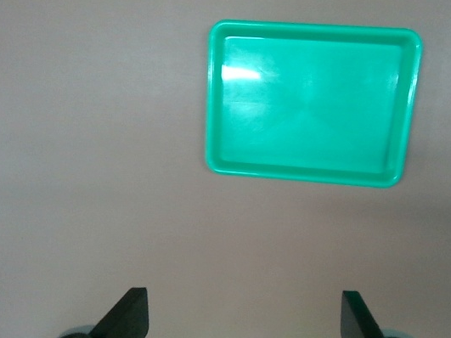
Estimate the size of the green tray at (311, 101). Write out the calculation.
Real size ≈ 33.8 cm
Edge pixels: (208, 98), (412, 109)
Apparent size = √((412 − 208)² + (109 − 98)²) = 204 px
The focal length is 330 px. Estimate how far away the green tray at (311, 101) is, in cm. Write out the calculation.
Depth = focal length × real size ÷ apparent size = 330 × 33.8 ÷ 204 = 54.7 cm
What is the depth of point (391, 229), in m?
0.603
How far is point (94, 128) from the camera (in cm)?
60.6
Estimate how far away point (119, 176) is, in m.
0.624
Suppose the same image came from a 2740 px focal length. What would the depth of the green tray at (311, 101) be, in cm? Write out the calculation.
Depth = focal length × real size ÷ apparent size = 2740 × 33.8 ÷ 204 = 454.0 cm
